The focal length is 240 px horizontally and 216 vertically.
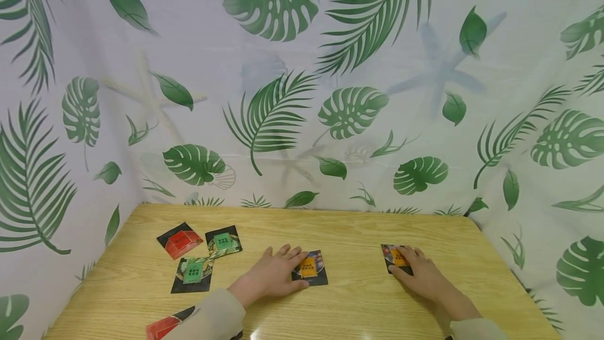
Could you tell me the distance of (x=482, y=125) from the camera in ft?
1.784

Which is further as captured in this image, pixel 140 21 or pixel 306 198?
pixel 306 198

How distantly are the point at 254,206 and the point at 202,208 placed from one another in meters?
0.152

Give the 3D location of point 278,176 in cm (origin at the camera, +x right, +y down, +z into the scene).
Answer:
(-4.0, 2.1, 64.5)

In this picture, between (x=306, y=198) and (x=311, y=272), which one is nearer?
(x=311, y=272)

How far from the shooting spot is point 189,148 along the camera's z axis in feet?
1.908

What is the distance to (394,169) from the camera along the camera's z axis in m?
0.620

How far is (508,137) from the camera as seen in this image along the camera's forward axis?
55.4 centimetres

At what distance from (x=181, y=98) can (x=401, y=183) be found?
1.886ft

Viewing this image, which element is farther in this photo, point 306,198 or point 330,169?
point 306,198

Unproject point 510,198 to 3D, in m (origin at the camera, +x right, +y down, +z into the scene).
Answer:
(0.536, 0.080, 0.604)

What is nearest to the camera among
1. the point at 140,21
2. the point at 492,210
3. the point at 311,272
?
the point at 140,21

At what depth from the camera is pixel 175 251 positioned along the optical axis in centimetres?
59.3

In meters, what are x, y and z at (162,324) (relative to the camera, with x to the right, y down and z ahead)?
(-0.250, 0.325, 0.462)

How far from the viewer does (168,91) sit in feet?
1.587

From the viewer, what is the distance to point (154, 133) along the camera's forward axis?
553 millimetres

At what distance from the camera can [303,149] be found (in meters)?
0.584

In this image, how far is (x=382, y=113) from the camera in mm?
530

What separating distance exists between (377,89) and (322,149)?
185 mm

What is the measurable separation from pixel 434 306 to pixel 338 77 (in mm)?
570

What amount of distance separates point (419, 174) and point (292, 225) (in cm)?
36.8

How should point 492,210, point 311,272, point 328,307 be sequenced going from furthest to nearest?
point 492,210 > point 311,272 > point 328,307

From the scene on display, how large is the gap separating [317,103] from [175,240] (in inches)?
19.90
